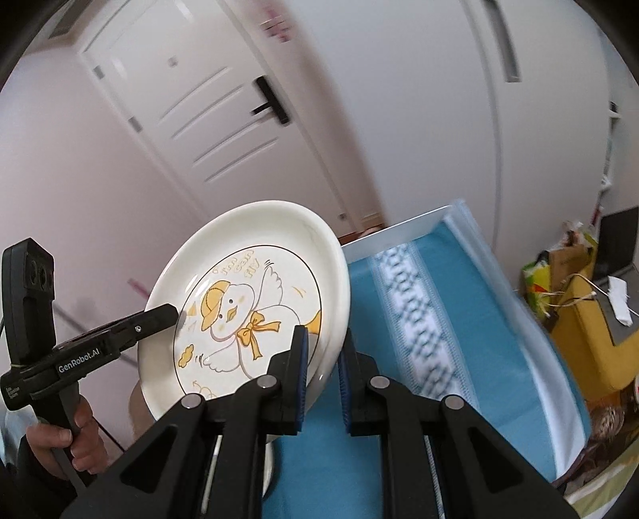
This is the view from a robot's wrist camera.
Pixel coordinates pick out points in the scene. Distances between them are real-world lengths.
Tell me how far it is between pixel (225, 391) and pixel (427, 223). Reply in plain English.

The direct distance between pixel (225, 391) and pixel (427, 223) works out to 319 millimetres.

Tell me how far into the scene pixel (410, 308) sits, measured from the camera. Reply in plain English.

The distance from the camera to pixel (410, 308) is 286 millimetres.

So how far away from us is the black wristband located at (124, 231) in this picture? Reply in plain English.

The camera can't see the black wristband from here.

